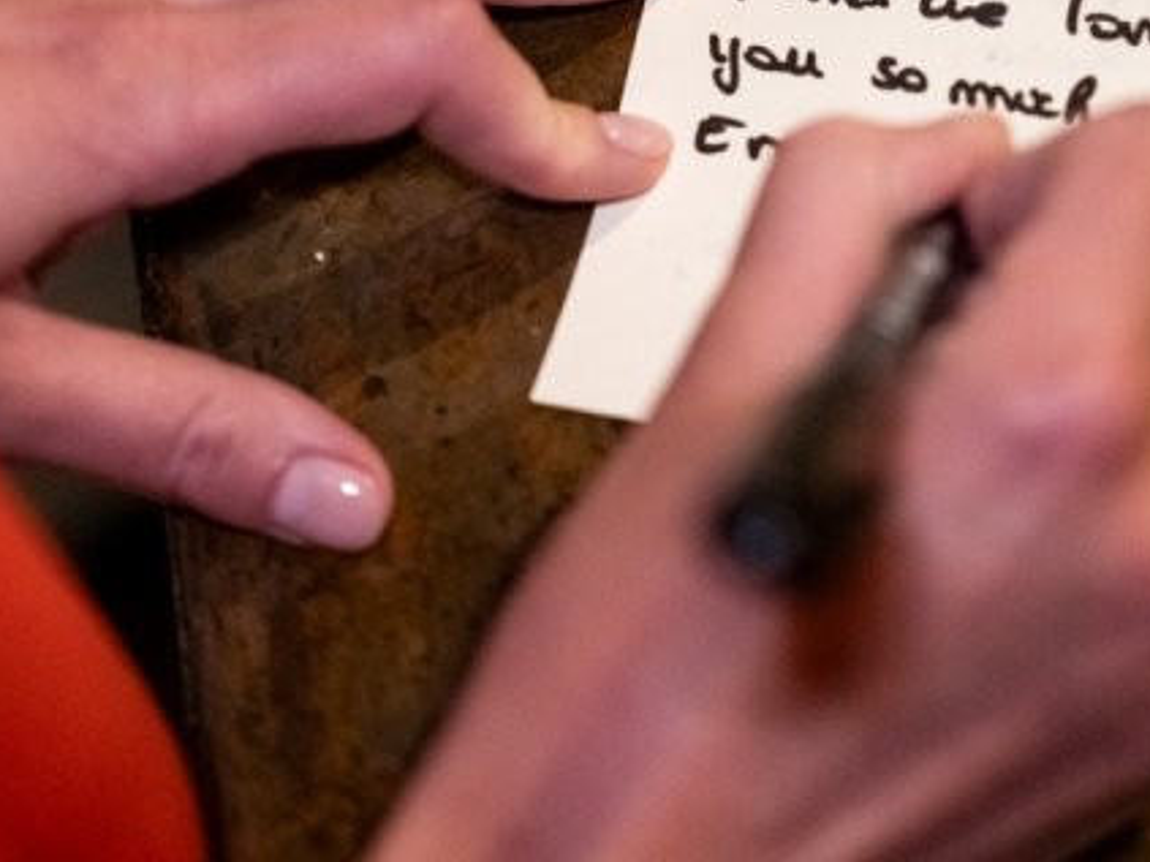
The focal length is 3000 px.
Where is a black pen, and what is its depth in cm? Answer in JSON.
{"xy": [841, 422], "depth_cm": 34.2}
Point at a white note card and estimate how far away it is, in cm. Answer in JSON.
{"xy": [933, 58], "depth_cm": 44.4}
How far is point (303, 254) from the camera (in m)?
0.44
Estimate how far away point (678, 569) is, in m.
0.36
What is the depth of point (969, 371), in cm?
35.2
